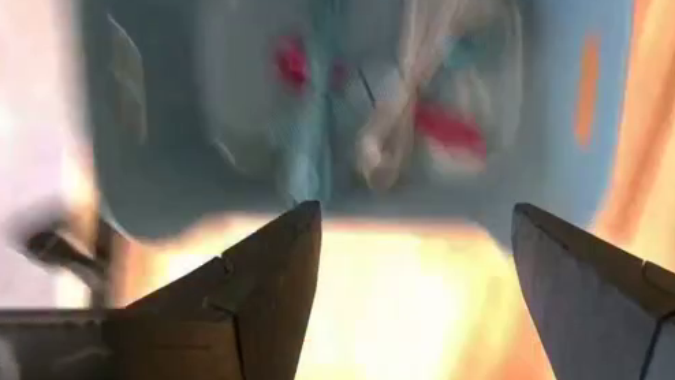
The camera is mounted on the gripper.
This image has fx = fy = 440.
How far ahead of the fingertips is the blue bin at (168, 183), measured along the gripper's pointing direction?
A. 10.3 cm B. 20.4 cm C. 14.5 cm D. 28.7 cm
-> C.
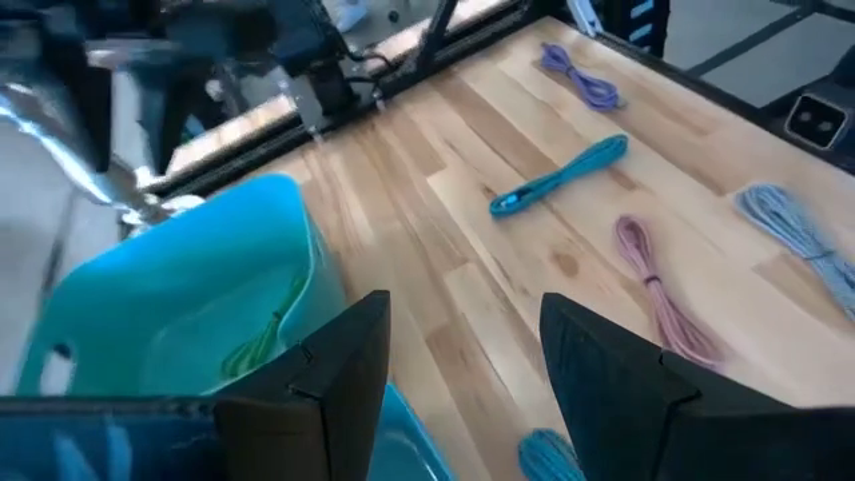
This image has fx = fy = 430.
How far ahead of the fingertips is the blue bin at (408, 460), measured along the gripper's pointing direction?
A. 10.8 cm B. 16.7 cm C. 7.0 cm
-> B.
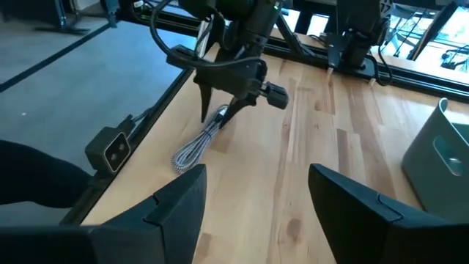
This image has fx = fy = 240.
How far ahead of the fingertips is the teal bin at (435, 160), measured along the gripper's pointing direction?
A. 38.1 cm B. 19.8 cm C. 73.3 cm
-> B.
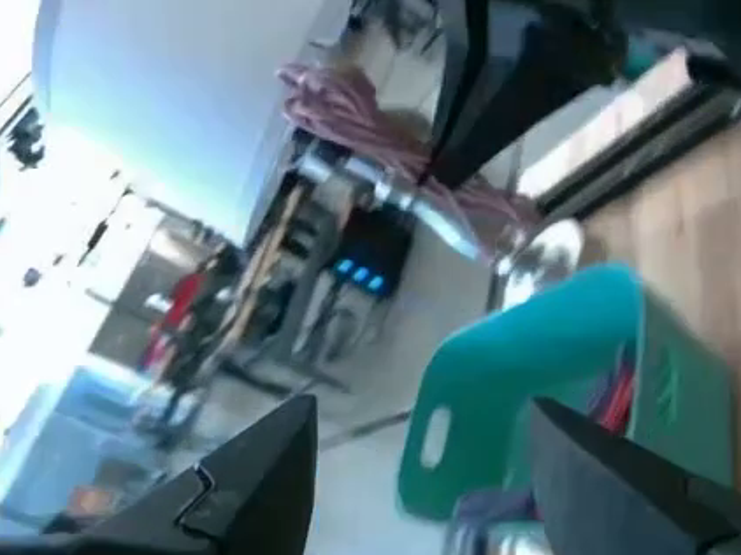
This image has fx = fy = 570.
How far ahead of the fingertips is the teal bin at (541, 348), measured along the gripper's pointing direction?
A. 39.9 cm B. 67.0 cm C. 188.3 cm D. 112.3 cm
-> A.
